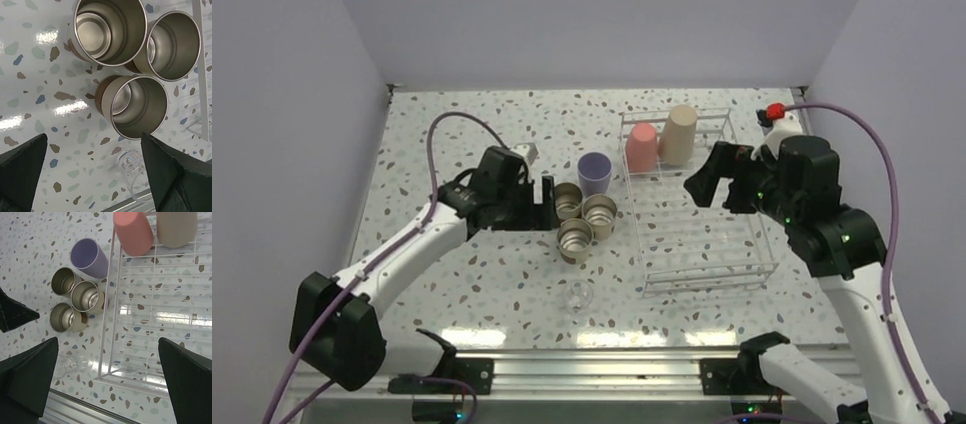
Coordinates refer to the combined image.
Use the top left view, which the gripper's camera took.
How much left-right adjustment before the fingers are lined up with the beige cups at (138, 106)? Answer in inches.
2.4 in to the right

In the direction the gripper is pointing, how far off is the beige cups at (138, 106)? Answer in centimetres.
9.5 cm

